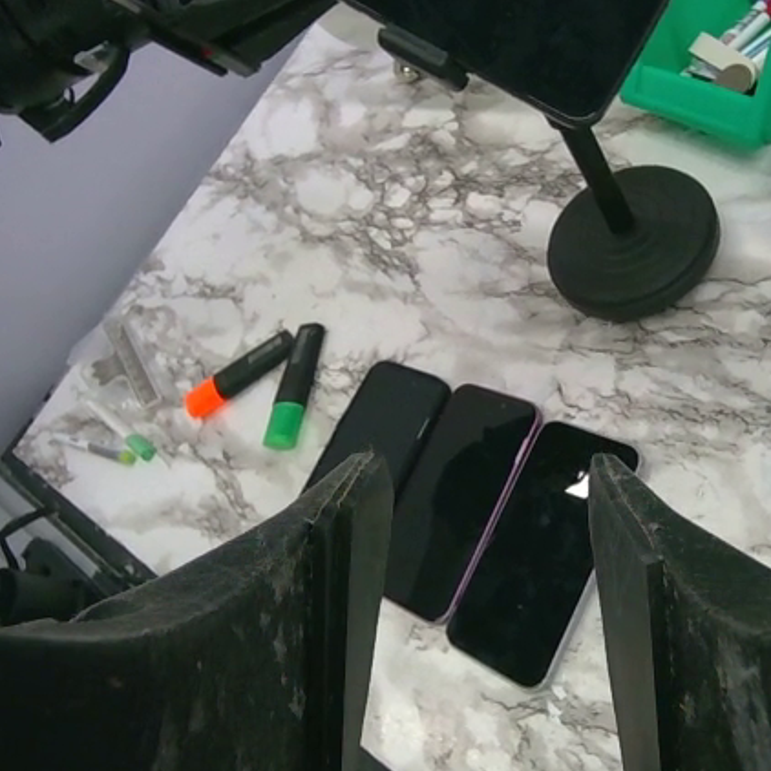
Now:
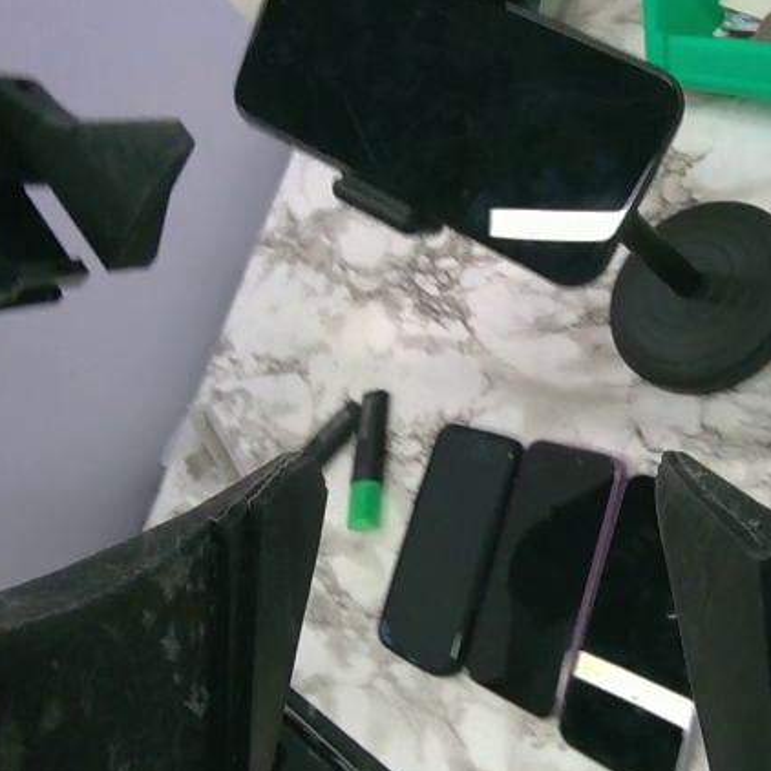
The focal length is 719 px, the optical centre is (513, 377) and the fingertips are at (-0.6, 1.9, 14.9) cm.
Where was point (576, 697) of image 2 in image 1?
[467, 606]
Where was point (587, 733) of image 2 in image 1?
[473, 636]
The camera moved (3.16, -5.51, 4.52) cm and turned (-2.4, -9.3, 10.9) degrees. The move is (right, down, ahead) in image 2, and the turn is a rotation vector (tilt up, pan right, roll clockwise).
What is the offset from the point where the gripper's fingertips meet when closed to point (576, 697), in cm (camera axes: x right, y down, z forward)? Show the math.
Same point in image 1: (467, 606)
Lens distortion: small
Corrected for the turn = (467, 606) rotated by (2.4, 9.3, -10.9) degrees = (624, 568)
Parallax in y = 568 − 697 = -129 px
Pixels from centre = 568 − 377 = 191 px
Depth = (focal length × move down − pixels from centre × move ahead) / parallax = (719 × (-5.51) − 191 × 4.52) / (-129) = (-3961.69 − 863.32) / (-129) = -4825.01 / (-129) = 37.4 cm
Right of the camera = (x − centre x) × depth / focal length = (576 − 513) × 37.4 / 719 = 3.3 cm
Down from the camera = (y − centre y) × depth / focal length = (697 − 377) × 37.4 / 719 = 16.6 cm
From the fingertips = (right, down, depth) − fingertips = (3.3, 16.6, 37.4) − (-0.6, 1.9, 14.9) = (3.9, 14.7, 22.5) cm
Between the fingers? no
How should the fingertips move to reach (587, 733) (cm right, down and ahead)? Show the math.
Same point in image 1: (473, 636)
Lens distortion: small
Corrected for the turn = (473, 636) rotated by (2.4, 9.3, -10.9) degrees = (636, 597)
Parallax in y = 597 − 733 = -136 px
Pixels from centre = 597 − 377 = 220 px
Depth = (focal length × move down − pixels from centre × move ahead) / parallax = (719 × (-5.51) − 220 × 4.52) / (-136) = (-3961.69 − 994.4) / (-136) = -4956.09 / (-136) = 36.4 cm
Right of the camera ≈ 3.8 cm
Down from the camera ≈ 18.2 cm
From the fingertips = (right, down, depth) − fingertips = (3.8, 18.2, 36.4) − (-0.6, 1.9, 14.9) = (4.4, 16.3, 21.5) cm
Between the fingers? no
